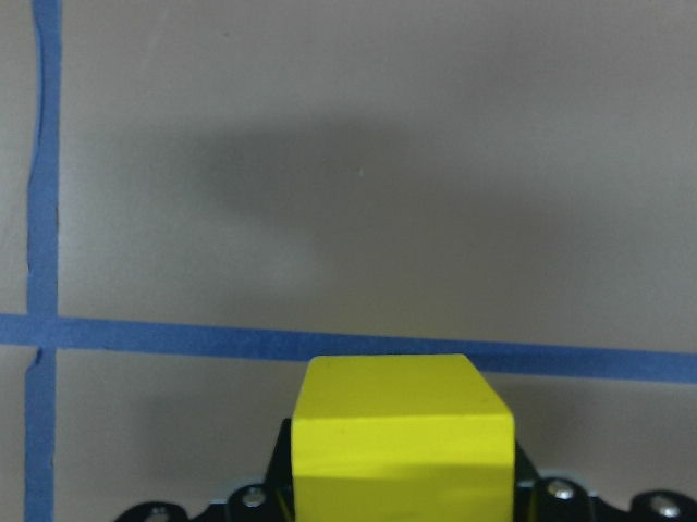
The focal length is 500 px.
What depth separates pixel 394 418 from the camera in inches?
4.78

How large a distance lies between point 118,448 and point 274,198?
103mm

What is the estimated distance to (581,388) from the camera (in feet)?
0.579

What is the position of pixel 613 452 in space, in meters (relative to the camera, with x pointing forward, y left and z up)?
(0.179, -0.093, -0.069)

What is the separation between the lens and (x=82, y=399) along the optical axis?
17.4cm

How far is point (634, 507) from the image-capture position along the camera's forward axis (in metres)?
0.102

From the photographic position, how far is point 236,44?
0.162 meters

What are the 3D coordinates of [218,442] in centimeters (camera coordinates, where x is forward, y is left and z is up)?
(17.6, 4.7, -6.4)

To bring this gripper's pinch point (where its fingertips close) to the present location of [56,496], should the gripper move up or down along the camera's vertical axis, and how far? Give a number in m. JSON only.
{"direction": "down", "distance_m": 0.025}

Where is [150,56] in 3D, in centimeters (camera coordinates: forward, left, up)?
(16.2, 6.5, 6.6)

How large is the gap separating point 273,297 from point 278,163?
45 millimetres

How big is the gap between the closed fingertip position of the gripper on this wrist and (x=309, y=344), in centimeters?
4.2

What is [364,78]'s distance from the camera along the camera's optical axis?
16.5cm

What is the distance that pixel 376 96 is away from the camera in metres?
0.165

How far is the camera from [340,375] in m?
0.150

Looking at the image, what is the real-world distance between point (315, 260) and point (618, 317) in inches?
4.21

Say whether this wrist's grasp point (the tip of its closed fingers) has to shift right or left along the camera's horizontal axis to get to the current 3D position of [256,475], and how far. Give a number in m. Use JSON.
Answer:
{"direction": "left", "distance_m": 0.046}

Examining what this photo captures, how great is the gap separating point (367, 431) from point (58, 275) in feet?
0.394

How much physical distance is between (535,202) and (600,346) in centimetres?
5.6

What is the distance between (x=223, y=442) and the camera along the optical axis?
17.6 centimetres

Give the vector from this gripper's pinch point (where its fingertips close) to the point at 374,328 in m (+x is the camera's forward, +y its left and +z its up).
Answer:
(0.013, 0.005, 0.035)

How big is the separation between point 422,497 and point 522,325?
76 mm
